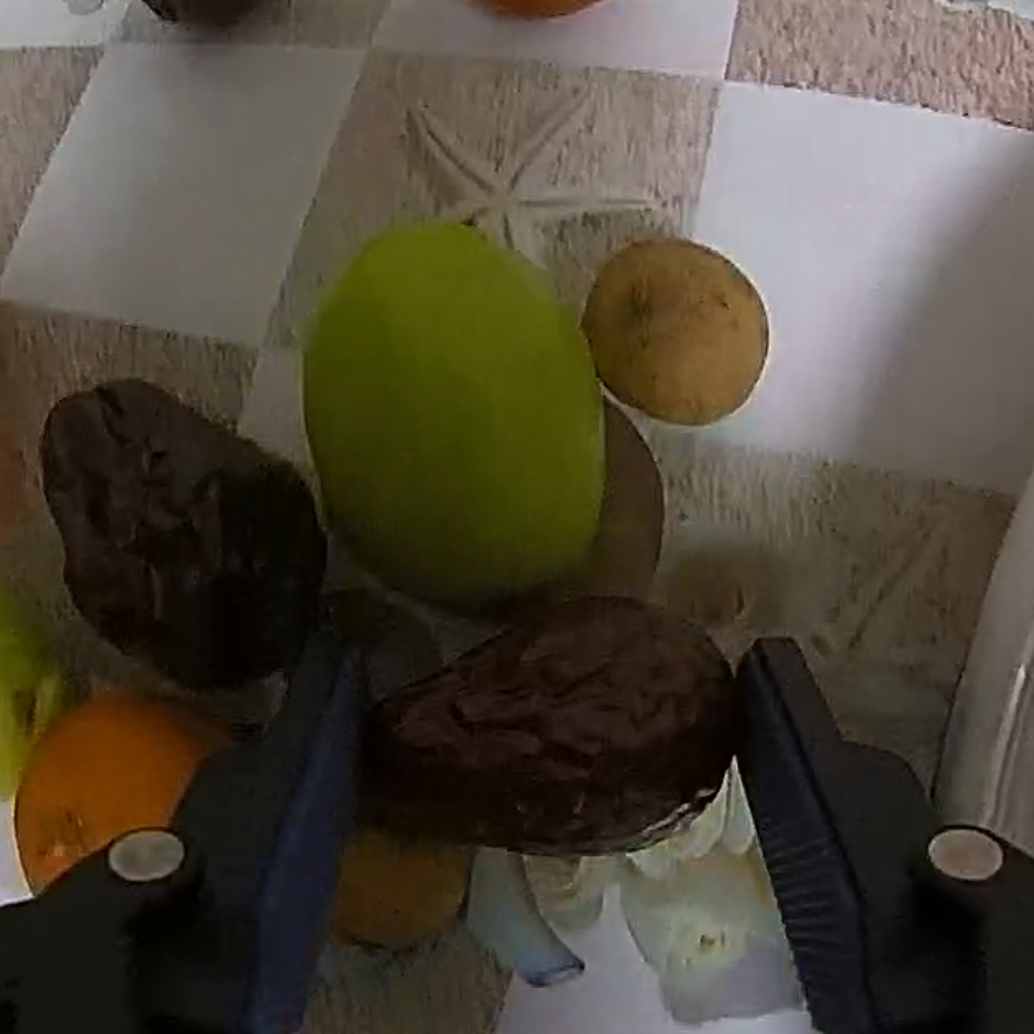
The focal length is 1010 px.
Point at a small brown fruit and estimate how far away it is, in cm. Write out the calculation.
Position in the image: (674, 328)
Opposite edges: (587, 298), (766, 365)
Apparent size = √((766 - 587)² + (365 - 298)²) = 191 px
Physical size ≈ 2.6 cm
Depth = focal length · physical size / apparent size = 1010 · 2.6 / 191 = 13.7 cm
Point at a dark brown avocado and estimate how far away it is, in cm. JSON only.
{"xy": [547, 740], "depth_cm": 10.4}
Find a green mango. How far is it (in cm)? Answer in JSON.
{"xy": [450, 414], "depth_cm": 11.8}
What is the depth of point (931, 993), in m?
0.064
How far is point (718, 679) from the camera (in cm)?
11.1
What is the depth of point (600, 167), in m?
0.163
